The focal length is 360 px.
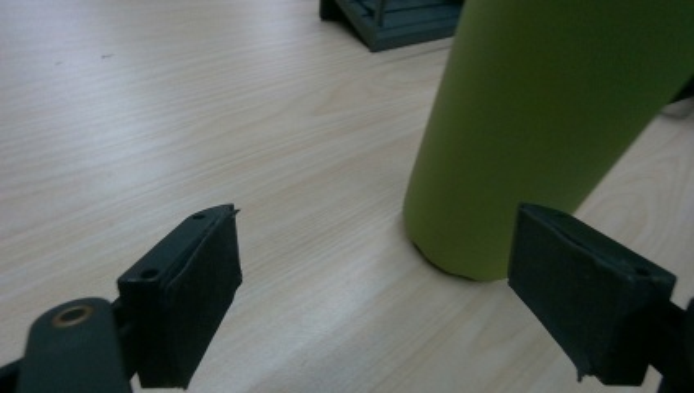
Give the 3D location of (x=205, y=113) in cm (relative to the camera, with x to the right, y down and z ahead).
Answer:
(-9.7, -5.7, 24.3)

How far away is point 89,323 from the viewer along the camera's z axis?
0.057 m

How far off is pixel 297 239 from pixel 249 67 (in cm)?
18.5

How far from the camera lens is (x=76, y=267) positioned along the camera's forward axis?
15.3 cm

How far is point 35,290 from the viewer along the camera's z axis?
0.472 feet

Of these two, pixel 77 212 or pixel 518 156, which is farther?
pixel 77 212

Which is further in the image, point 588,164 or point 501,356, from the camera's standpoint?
point 501,356

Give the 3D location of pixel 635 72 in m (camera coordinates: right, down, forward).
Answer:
(0.075, -0.032, 0.091)

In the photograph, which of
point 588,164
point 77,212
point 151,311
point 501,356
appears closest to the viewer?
point 151,311

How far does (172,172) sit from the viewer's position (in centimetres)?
20.0

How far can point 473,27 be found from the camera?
11.1cm

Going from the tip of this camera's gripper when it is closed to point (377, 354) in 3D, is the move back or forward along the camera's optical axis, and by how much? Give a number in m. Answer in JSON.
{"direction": "forward", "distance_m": 0.028}

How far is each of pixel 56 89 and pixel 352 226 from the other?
23.0cm

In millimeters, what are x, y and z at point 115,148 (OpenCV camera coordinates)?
(-137, -29, 209)

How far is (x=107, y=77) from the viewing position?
0.261 meters

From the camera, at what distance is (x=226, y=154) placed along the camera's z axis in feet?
0.708

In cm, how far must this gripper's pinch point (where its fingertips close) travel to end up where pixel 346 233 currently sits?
7.1

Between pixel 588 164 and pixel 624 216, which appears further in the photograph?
pixel 624 216

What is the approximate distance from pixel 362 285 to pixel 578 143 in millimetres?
101

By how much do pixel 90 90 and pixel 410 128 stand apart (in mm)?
227

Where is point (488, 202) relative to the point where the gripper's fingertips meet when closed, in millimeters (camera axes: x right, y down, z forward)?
(43, -5, 18)

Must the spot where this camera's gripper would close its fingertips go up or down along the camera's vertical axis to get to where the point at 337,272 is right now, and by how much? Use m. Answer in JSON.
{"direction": "down", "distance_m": 0.028}

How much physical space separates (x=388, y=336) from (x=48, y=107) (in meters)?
0.254

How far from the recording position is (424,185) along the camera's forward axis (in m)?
0.153

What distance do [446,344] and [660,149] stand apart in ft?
0.880

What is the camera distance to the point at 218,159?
0.695 ft

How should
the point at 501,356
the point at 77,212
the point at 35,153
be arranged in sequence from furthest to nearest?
1. the point at 35,153
2. the point at 77,212
3. the point at 501,356
